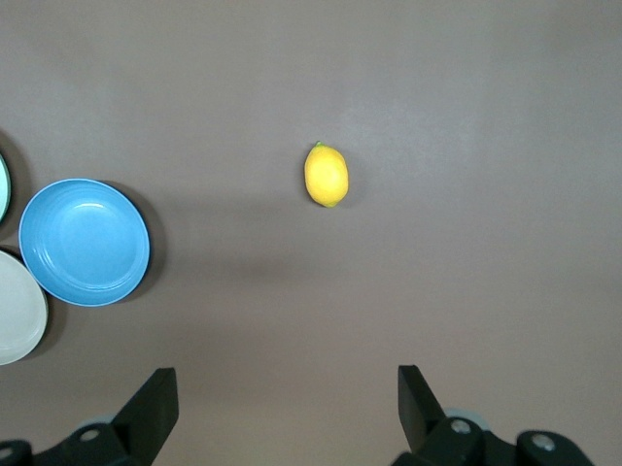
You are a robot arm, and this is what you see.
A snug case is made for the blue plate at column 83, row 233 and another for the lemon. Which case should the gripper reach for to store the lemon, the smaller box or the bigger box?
the smaller box
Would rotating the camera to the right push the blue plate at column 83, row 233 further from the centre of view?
yes
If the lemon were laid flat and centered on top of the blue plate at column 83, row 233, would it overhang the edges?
no
